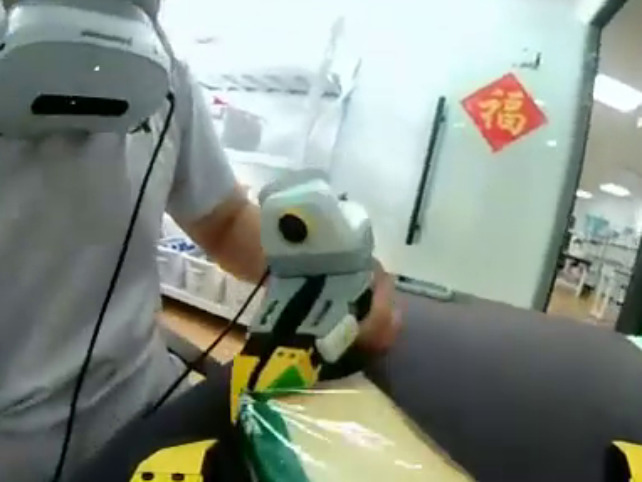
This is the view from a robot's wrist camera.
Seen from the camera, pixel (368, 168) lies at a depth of 195.5 cm.
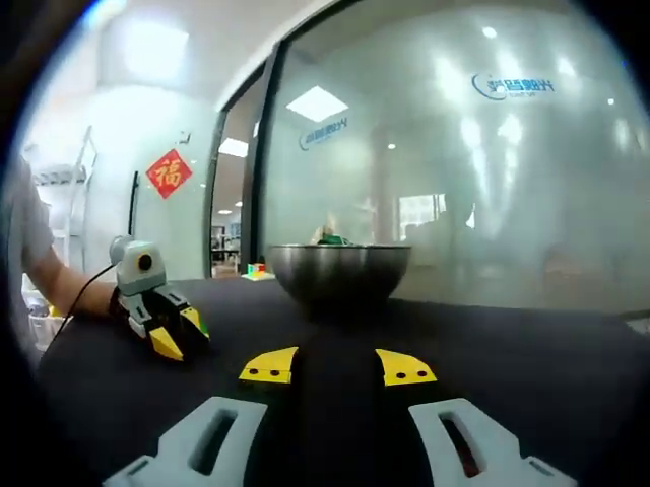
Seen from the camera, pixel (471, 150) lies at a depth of 37.9 cm.
